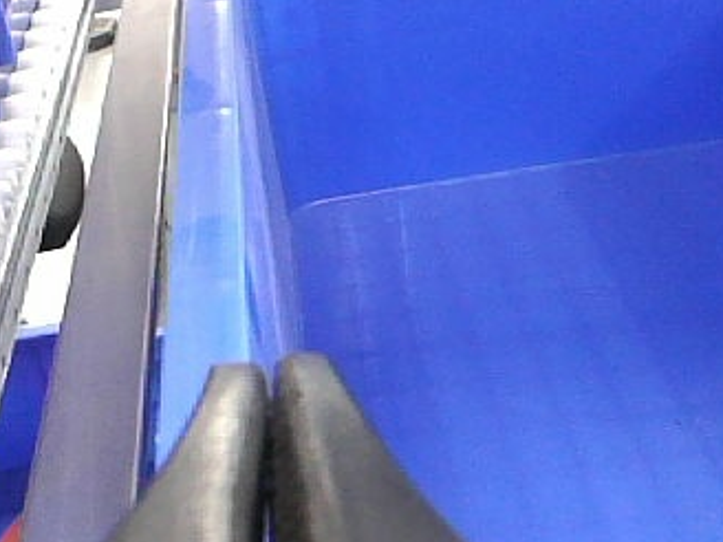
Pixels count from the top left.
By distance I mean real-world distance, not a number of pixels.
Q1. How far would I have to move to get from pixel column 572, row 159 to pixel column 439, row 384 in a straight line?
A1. Roughly 154 millimetres.

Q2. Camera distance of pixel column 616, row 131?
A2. Roughly 495 millimetres.

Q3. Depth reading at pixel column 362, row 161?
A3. Roughly 489 millimetres.

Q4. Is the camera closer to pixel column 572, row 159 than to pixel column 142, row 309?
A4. Nope.

